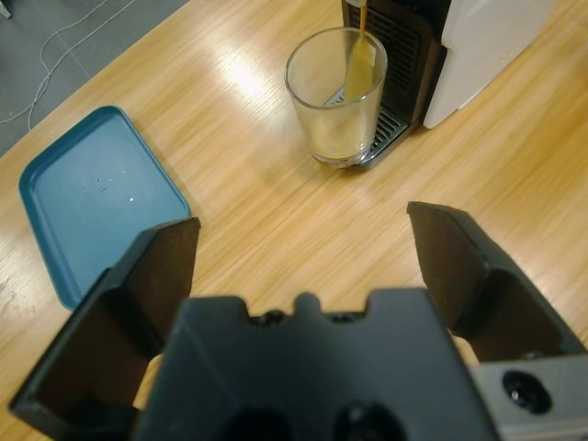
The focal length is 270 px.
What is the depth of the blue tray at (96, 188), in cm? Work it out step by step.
True size ≈ 16.9 cm
Opposite edges: (39, 245), (152, 154)
Size in pixels = √((152 − 39)² + (245 − 154)²) = 145 px
Distance from the camera = focal length × true size / size in pixels = 270 × 16.9 / 145 = 31.5 cm
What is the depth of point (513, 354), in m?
0.069
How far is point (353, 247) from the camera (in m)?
0.260
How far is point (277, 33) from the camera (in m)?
0.355
